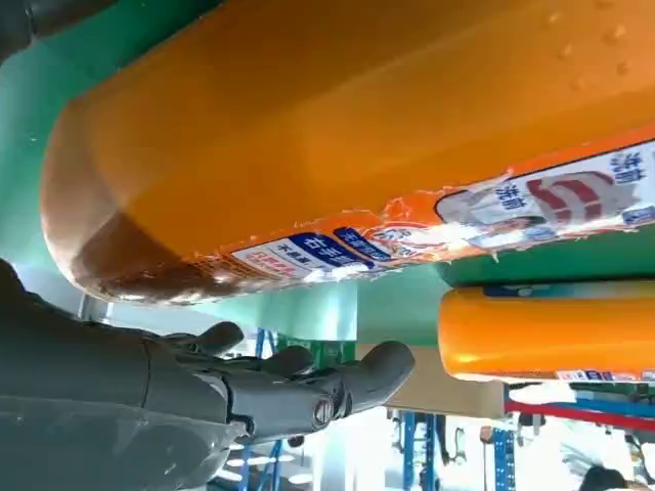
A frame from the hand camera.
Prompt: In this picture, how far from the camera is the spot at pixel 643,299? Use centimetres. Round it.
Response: About 31 cm

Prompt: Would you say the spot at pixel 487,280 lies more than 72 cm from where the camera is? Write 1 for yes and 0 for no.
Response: 0

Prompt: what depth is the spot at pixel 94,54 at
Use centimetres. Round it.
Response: About 15 cm

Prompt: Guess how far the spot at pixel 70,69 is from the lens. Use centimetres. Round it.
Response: About 15 cm

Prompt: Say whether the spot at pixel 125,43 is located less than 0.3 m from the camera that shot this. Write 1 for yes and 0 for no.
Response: 1

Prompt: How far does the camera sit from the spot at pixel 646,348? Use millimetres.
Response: About 298 mm

